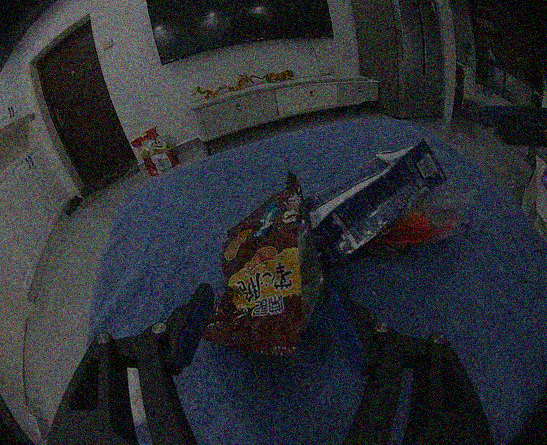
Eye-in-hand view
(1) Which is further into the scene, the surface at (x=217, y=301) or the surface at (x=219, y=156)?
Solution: the surface at (x=219, y=156)
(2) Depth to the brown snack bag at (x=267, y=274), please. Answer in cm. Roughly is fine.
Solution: around 13 cm
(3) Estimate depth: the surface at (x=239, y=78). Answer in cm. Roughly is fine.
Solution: around 133 cm
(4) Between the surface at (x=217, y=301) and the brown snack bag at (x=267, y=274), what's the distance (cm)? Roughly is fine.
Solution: around 5 cm
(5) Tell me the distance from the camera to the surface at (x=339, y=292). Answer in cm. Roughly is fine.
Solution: around 10 cm
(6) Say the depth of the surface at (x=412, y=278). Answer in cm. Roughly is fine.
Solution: around 13 cm
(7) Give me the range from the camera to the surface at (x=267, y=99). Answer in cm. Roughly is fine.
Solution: around 136 cm
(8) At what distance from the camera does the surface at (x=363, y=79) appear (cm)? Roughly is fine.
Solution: around 151 cm
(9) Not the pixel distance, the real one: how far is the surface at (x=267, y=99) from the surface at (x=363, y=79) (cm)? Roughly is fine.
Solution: around 106 cm
